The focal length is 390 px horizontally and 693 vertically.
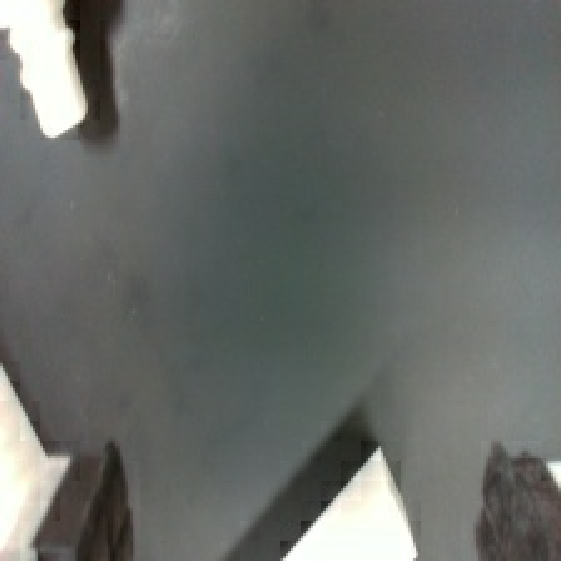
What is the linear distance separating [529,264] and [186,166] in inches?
6.89

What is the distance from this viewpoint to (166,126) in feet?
0.649

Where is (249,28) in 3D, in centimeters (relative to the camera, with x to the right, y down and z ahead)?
(-1.7, -6.7, 19.1)

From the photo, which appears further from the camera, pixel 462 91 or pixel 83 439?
pixel 83 439

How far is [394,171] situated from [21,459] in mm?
215

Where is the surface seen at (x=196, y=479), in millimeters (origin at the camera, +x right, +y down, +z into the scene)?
(-49, 64, 220)

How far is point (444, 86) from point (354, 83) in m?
0.043

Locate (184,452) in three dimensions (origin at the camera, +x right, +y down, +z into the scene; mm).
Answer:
(-55, 55, 218)

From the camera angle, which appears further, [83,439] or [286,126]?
[83,439]

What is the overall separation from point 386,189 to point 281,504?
0.367 feet

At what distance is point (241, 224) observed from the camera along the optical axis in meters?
0.202

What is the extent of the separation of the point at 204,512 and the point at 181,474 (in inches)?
0.69

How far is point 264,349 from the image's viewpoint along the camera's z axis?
0.210m

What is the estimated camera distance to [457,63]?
190mm

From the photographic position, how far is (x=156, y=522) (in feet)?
0.736

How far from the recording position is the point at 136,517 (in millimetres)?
224

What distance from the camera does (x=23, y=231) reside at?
20.6 centimetres

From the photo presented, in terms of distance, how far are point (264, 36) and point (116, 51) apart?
73 mm

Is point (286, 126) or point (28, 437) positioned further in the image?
point (28, 437)

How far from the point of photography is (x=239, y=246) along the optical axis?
20.4 cm

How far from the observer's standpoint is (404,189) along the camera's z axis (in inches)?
7.77
